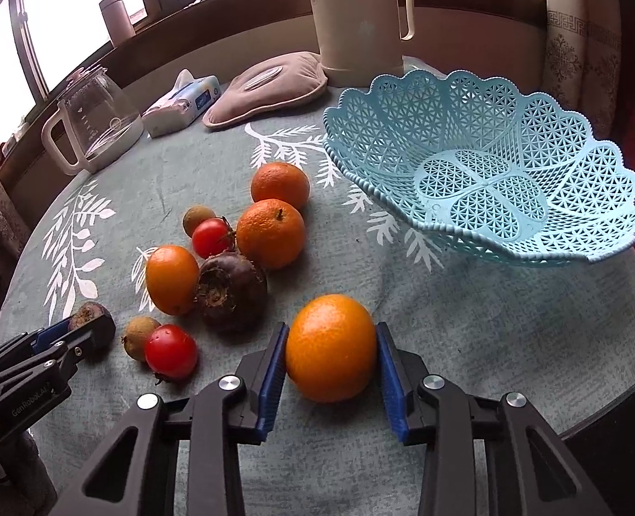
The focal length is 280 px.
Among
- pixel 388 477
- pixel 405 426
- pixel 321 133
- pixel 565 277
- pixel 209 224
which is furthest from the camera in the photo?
pixel 321 133

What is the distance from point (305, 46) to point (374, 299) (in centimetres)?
61.1

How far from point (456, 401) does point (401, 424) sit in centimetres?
1.7

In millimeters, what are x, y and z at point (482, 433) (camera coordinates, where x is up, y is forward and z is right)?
(-51, 59, 48)

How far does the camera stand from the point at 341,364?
0.308ft

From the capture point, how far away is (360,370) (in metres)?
0.096

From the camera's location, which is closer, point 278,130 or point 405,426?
point 405,426

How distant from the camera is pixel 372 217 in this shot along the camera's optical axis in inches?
6.81

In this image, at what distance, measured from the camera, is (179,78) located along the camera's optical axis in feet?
1.280

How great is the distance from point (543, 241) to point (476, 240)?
9.6 cm

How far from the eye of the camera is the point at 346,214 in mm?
180

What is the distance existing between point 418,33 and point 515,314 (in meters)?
0.687

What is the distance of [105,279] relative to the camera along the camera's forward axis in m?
0.196

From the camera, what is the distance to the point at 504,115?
0.185 metres

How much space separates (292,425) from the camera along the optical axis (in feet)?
0.342

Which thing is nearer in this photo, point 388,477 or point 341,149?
point 388,477

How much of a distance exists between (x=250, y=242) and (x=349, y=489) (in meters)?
0.129

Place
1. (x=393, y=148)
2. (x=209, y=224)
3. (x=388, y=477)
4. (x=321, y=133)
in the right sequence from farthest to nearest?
(x=321, y=133), (x=393, y=148), (x=209, y=224), (x=388, y=477)

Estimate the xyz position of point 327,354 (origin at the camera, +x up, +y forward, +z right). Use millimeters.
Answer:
(-34, 95, 3)

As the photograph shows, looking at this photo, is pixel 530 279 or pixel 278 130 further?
pixel 278 130

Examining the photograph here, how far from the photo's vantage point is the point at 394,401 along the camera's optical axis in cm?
7.5

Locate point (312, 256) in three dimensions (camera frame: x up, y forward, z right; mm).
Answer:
(1, 164, -3)

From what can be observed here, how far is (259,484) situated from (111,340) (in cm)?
14.1
